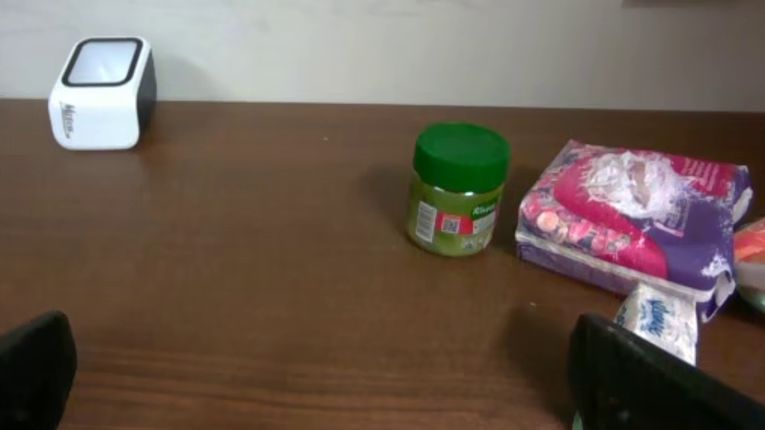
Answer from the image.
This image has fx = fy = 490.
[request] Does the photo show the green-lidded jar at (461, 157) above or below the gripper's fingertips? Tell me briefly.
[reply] The green-lidded jar at (461, 157) appears above the gripper's fingertips in the photo.
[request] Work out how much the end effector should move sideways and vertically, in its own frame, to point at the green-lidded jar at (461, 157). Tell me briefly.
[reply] It's 0.098 metres right and 0.064 metres down.
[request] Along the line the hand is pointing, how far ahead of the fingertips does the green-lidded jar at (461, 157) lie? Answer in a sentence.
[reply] Depth-wise, along the approach, the green-lidded jar at (461, 157) lies in front of the fingers by 0.232 metres.
